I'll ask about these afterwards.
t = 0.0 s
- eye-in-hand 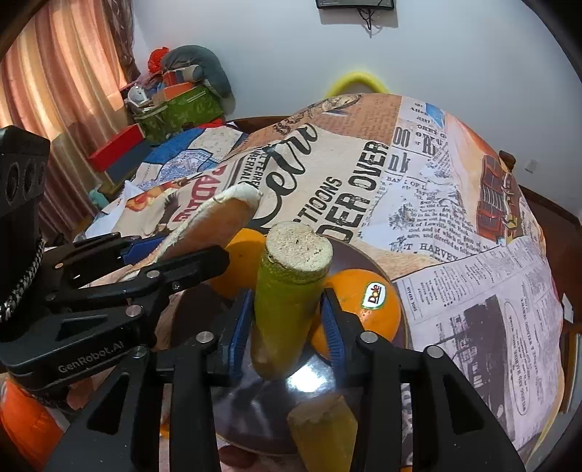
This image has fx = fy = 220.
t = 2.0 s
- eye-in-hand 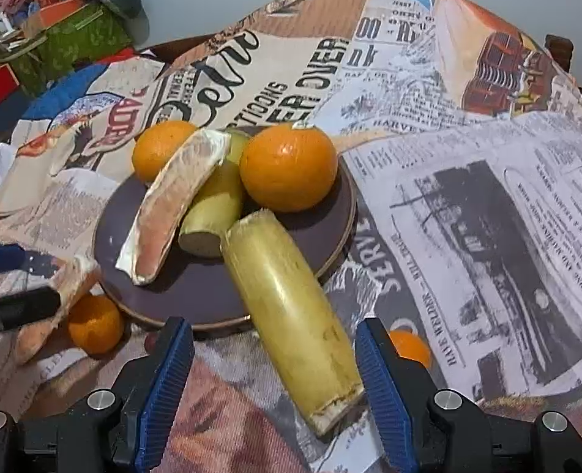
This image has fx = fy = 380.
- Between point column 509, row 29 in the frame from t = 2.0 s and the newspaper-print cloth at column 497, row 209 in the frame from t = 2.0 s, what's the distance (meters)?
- 0.422 m
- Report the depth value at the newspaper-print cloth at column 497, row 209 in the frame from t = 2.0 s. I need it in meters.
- 0.244 m
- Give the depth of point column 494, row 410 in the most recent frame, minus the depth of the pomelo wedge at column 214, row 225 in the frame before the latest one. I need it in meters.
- 0.049 m
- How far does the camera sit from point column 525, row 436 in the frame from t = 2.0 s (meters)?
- 0.065 m
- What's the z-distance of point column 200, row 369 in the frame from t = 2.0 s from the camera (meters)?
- 0.197 m
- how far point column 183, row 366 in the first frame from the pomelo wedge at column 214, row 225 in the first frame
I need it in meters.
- 0.073 m
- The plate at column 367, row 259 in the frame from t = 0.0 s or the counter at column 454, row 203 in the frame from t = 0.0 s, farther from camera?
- the counter
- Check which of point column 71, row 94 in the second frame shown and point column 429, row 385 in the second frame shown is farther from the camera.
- point column 71, row 94 in the second frame shown
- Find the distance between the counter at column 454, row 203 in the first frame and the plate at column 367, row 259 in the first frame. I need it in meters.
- 0.174 m
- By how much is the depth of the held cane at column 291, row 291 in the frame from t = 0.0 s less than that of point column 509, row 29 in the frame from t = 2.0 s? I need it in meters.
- 0.363 m
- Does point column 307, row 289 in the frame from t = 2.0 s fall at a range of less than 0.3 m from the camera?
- yep
